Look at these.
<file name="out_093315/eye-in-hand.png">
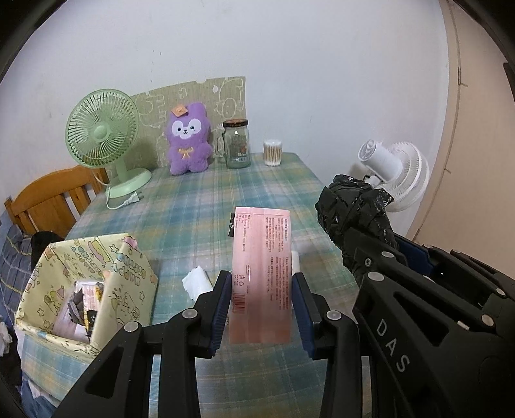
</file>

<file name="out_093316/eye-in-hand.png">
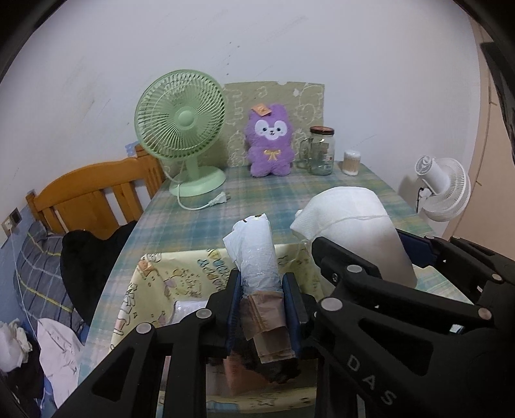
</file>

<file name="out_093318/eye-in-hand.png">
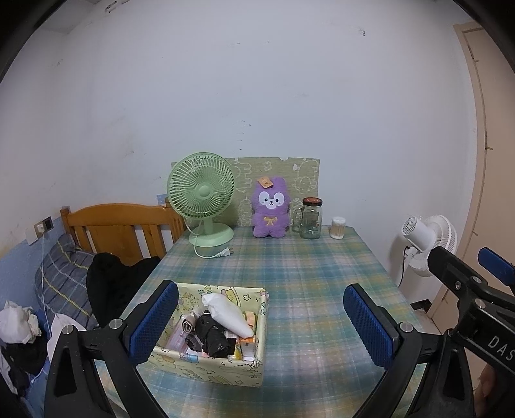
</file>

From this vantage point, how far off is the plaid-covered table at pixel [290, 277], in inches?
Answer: 20.1 inches
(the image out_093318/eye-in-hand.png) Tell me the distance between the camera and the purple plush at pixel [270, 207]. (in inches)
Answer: 27.8 inches
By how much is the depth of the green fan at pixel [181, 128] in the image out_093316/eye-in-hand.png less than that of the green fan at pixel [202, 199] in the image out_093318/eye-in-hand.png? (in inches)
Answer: 7.9 inches
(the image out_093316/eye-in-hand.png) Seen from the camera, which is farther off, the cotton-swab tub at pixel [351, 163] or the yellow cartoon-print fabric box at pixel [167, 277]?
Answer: the cotton-swab tub
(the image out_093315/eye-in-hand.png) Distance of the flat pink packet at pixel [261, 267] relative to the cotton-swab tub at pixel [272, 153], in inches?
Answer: 19.8 inches
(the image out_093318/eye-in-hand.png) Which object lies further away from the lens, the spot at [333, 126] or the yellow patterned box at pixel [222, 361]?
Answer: the spot at [333, 126]
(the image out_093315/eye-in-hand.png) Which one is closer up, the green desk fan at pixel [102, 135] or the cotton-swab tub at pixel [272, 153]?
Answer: the green desk fan
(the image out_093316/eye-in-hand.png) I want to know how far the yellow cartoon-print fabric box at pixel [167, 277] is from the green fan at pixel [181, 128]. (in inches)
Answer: 12.1 inches
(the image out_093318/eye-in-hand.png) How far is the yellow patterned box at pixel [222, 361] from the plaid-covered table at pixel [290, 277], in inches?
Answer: 13.6 inches
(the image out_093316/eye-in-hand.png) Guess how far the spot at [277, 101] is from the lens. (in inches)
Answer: 22.1 inches
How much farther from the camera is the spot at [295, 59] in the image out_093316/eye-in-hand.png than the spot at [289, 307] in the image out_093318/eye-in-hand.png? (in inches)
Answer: 3.1 inches
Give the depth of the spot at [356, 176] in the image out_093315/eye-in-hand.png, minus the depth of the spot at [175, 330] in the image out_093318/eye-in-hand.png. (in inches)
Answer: 19.5 inches
